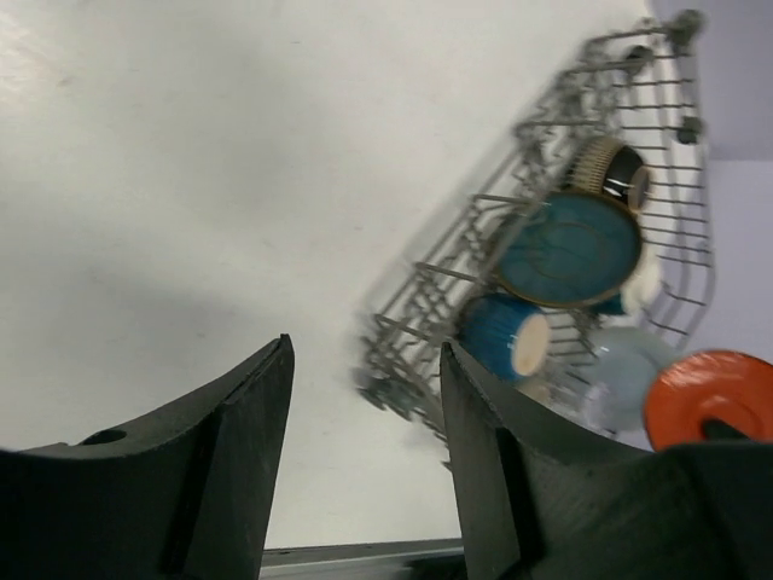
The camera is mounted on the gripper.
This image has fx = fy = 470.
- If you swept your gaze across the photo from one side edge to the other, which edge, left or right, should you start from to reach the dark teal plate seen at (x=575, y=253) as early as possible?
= right
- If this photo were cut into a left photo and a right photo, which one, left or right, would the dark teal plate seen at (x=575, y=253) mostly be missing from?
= left
